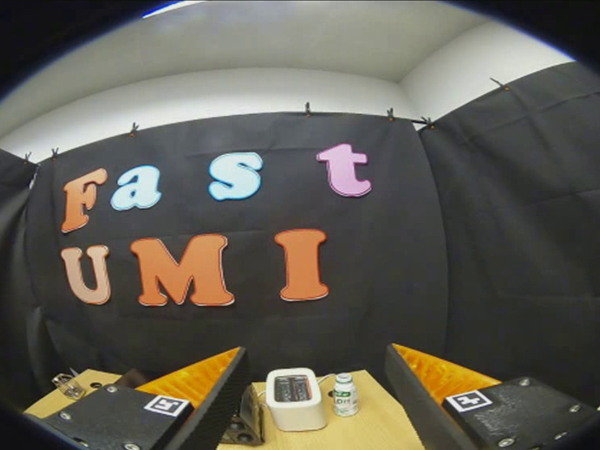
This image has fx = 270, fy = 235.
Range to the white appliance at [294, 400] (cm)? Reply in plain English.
From where the picture was taken, the white appliance at [294, 400] is about 48.4 cm away.
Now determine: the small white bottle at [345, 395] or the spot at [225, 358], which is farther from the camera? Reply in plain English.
Of the small white bottle at [345, 395] and the spot at [225, 358], the camera is farther from the small white bottle at [345, 395].
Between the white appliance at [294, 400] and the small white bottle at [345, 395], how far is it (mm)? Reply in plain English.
A string stretched from the small white bottle at [345, 395] to the white appliance at [294, 400] would measure 142 mm.
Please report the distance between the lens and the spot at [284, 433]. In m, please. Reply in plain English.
From the lens, the spot at [284, 433] is about 0.461 m away.
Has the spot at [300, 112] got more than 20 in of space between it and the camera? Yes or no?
Yes.
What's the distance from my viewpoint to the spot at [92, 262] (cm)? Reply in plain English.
From the lens, the spot at [92, 262] is about 76.4 cm away.
